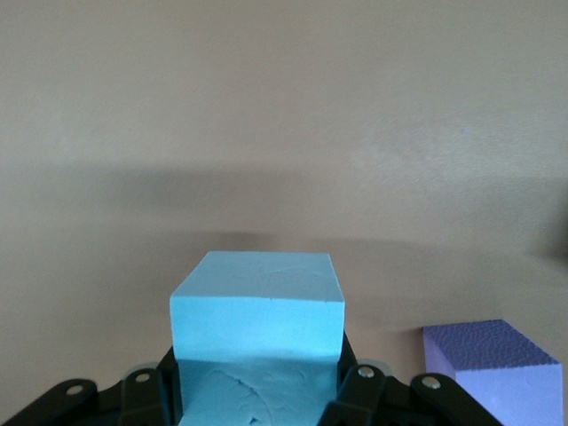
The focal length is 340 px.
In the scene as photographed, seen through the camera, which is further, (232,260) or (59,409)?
(232,260)

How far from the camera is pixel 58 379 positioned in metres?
0.281

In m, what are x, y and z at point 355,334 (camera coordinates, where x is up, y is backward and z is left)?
(-0.092, -0.263, -0.053)

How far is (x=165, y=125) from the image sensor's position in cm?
25.1

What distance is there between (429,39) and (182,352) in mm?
242

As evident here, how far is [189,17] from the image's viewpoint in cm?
24.0

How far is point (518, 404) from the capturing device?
0.684 ft

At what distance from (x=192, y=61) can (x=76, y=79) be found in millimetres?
88

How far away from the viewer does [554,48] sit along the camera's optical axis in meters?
0.228

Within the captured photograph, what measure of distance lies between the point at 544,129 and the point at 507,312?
0.135m

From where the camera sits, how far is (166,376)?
0.118m

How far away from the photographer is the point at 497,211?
9.62 inches

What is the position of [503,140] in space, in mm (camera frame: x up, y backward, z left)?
(52, -238, -152)

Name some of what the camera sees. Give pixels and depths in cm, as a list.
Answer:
- blue cube (257, 306): 12.1 cm
- blue block (257, 342): 12.2 cm

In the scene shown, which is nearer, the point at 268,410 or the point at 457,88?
the point at 268,410

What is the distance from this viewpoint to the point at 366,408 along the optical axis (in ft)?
0.292

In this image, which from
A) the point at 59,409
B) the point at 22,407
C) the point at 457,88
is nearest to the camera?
the point at 59,409

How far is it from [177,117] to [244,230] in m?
0.096
